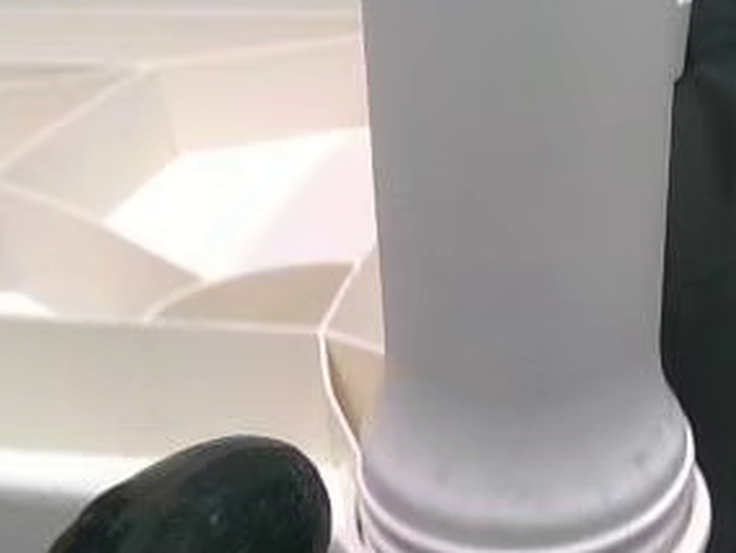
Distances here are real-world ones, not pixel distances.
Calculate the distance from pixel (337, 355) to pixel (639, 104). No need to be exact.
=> 7 cm.
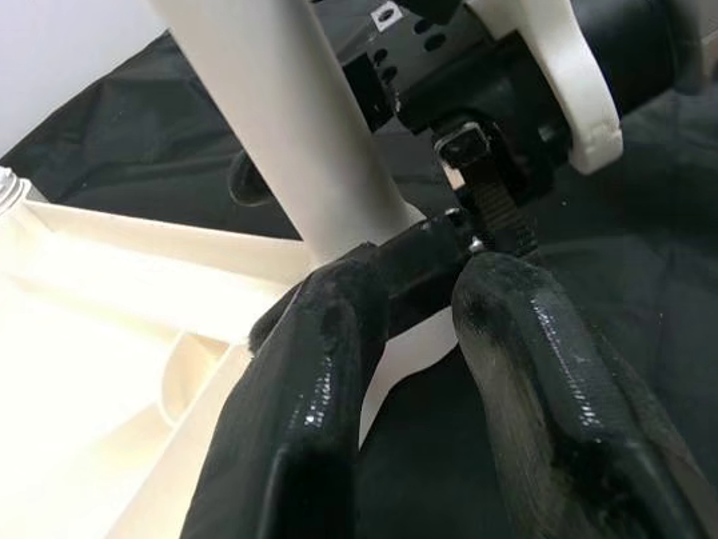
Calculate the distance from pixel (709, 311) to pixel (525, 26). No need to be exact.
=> 13 cm.
